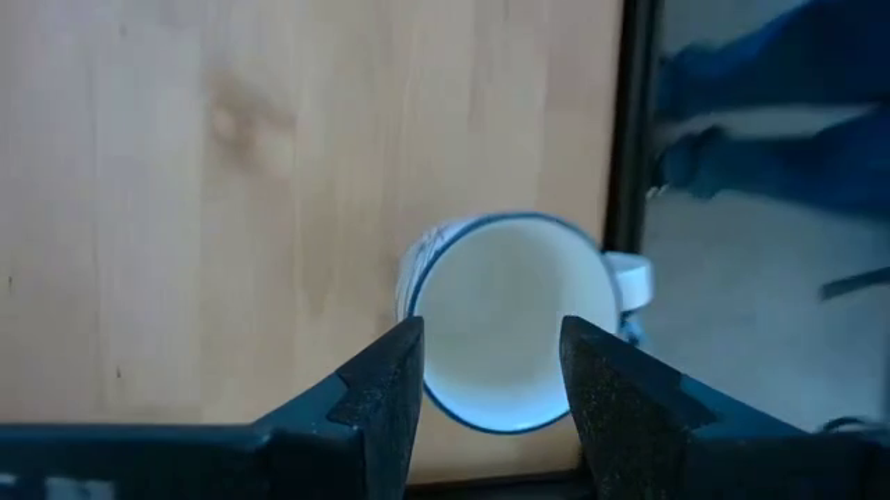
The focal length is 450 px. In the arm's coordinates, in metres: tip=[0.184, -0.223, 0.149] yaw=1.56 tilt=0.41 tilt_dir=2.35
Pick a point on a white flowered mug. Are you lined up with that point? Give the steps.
White flowered mug: at (505, 271)
Where the gripper would land: (437, 301)
Offset right in the picture: about 0.025 m
Offset up in the picture: about 0.009 m
Picture right, in the arm's axes = (cos(yaw), sin(yaw)) = (cos(1.56), sin(1.56)) = (0.011, 1.000)
Picture up, in the arm's axes = (-sin(yaw), cos(yaw)) = (-1.000, 0.011)
Move = offset right * picture right + offset up * picture up = 0.025 * (0.011, 1.000) + 0.009 * (-1.000, 0.011) = (-0.009, 0.025) m
Goal = tip + move = (0.184, -0.223) + (-0.009, 0.025) = (0.175, -0.198) m
Length of the move = sqrt((-0.009)^2 + 0.025^2) = 0.027 m
Lined up (within 0.02 m)? 0.027 >= 0.02, so no
